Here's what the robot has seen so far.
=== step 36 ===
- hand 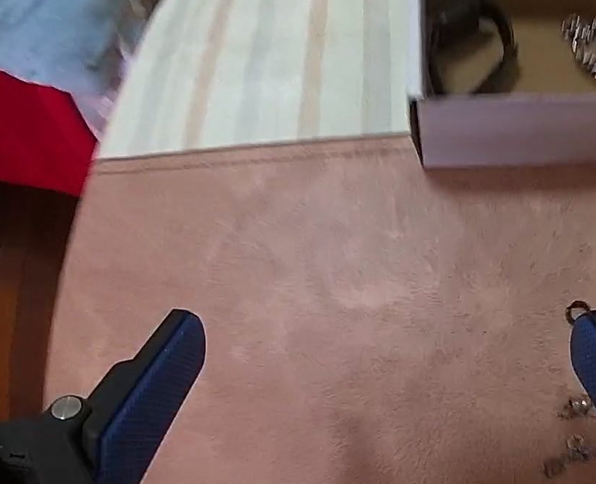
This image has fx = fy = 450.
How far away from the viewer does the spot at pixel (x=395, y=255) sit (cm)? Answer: 23 cm.
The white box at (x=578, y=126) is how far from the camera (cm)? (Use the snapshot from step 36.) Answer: 17 cm.
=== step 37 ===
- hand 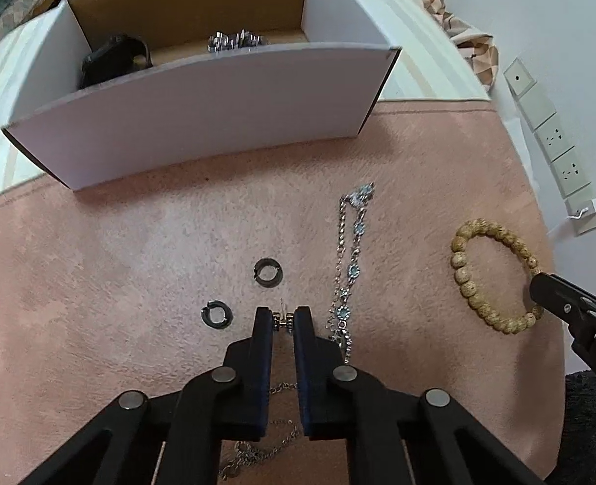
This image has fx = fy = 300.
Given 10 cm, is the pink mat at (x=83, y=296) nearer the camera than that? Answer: No.
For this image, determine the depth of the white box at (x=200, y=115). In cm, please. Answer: 12 cm.
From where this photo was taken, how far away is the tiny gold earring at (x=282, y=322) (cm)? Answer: 14 cm.
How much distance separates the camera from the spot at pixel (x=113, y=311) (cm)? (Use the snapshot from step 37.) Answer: 13 cm.
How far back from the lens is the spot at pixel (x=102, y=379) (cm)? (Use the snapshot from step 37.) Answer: 12 cm.
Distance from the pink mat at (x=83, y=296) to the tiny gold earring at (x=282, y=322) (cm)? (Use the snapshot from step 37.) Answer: 11 cm.
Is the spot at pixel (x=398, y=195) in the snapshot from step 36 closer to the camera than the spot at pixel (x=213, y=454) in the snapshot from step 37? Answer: No.
